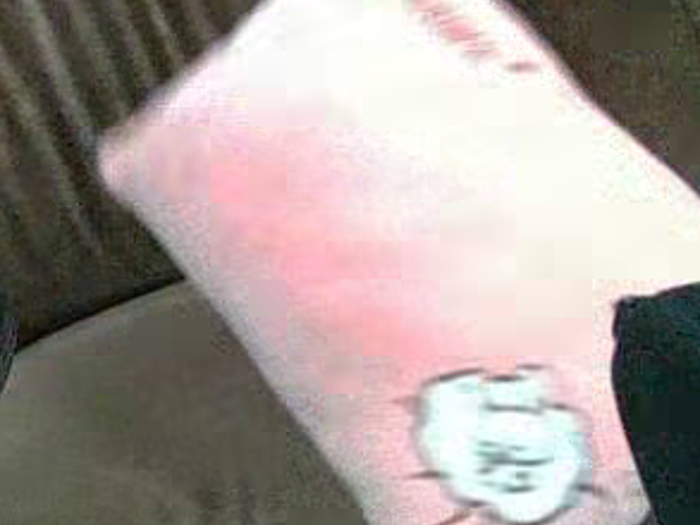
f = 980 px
**Question:** Camera-to-pillow at [447, 218] range? Report lengths in inches. Tell me briefly.
**Answer:** The depth at the pillow at [447, 218] is 21.0 in.

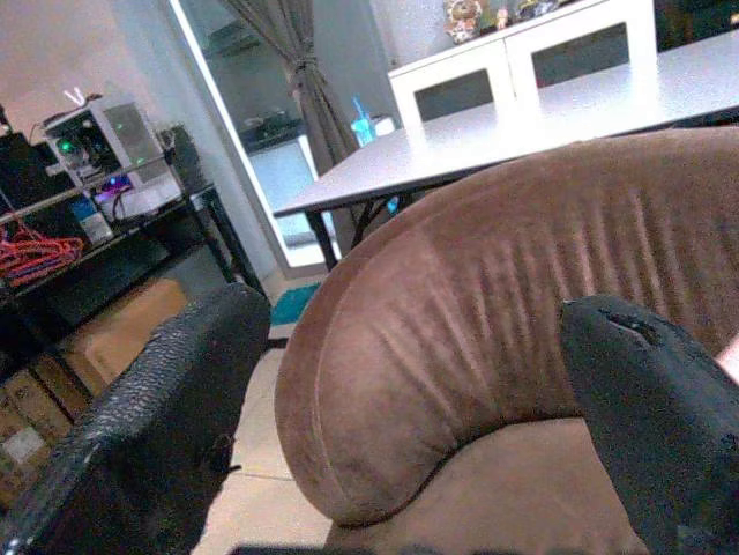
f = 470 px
**Question:** Camera-to-spot at pixel [480, 52] range? Report lengths in inches. Tell me briefly.
**Answer:** The depth at the spot at pixel [480, 52] is 52.6 in.

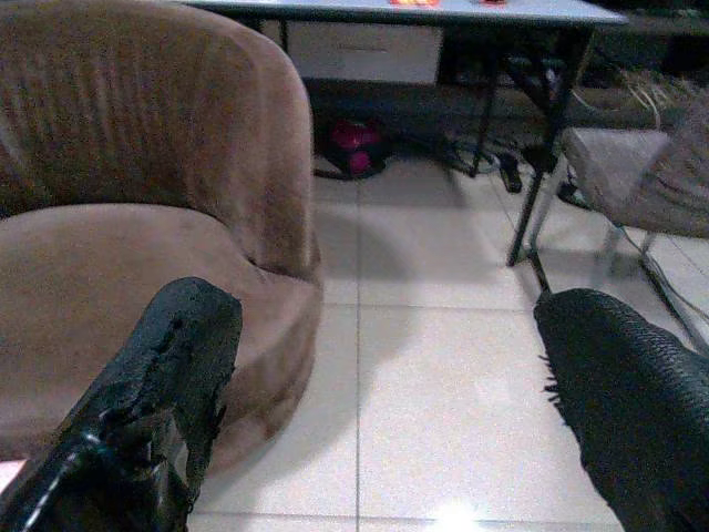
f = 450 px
**Question:** Camera-to-chair at [145, 200] range? Report lengths in inches. Tell me briefly.
**Answer:** The depth at the chair at [145, 200] is 35.5 in.

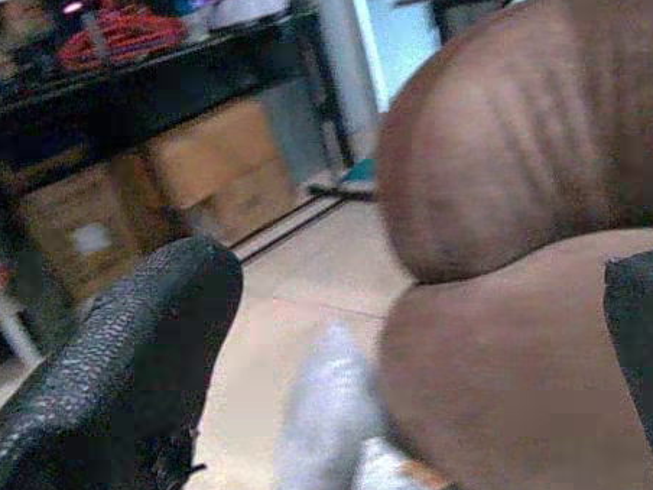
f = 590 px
**Question:** Camera-to-spot at pixel [437, 203] range? Report lengths in inches. Tell me briefly.
**Answer:** The depth at the spot at pixel [437, 203] is 29.8 in.

